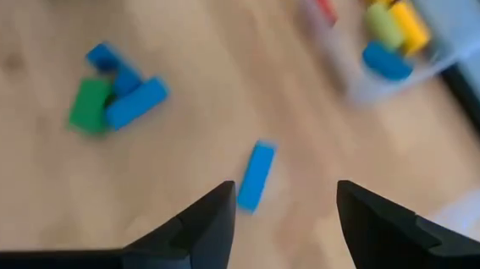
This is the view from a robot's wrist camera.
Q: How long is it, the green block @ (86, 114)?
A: close to 6.1cm
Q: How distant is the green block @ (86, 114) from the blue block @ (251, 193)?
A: I get 20.0cm.
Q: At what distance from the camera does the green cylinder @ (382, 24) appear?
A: Depth: 32.9cm.
